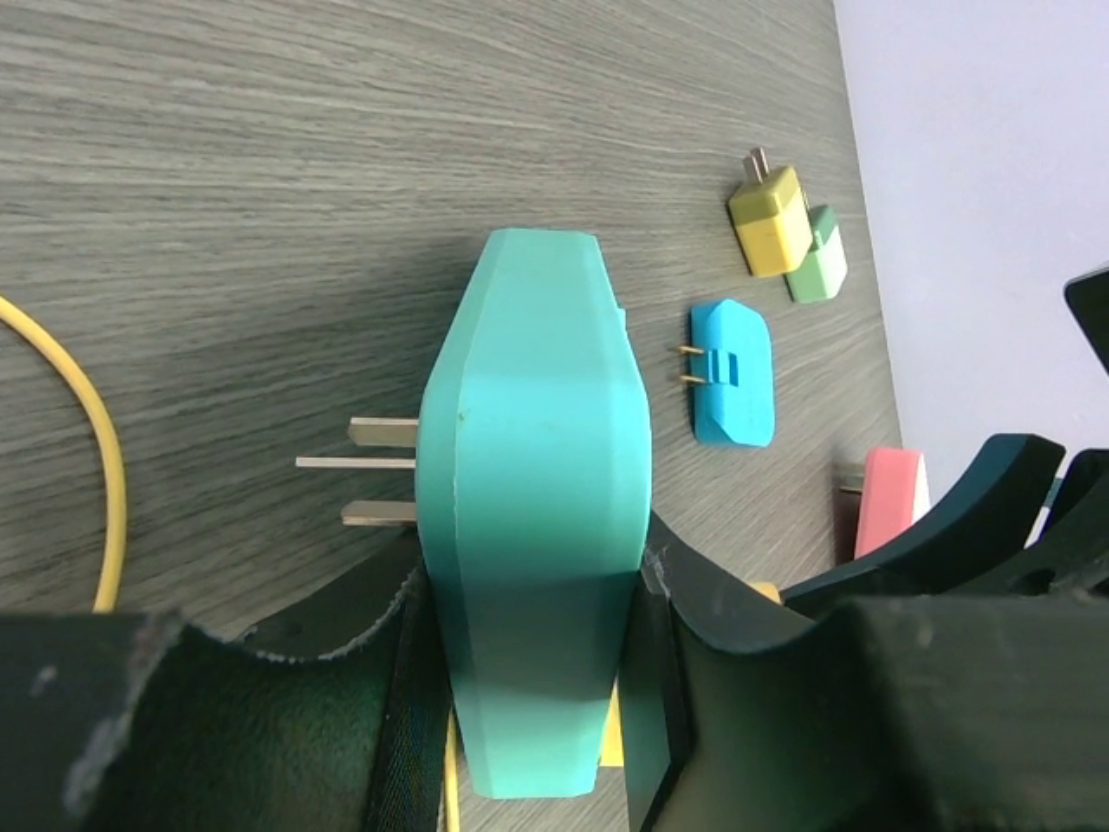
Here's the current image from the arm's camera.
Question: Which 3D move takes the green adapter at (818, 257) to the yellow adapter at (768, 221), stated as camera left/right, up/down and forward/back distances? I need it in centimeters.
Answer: 4.1 cm left; 0.8 cm up; 4.3 cm back.

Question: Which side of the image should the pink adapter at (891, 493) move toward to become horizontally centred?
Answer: Left.

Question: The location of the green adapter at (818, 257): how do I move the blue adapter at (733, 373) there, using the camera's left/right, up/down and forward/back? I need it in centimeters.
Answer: 6.8 cm right; 7.0 cm up; 7.8 cm forward.

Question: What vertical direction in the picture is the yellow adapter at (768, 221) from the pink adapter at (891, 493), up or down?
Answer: Up.

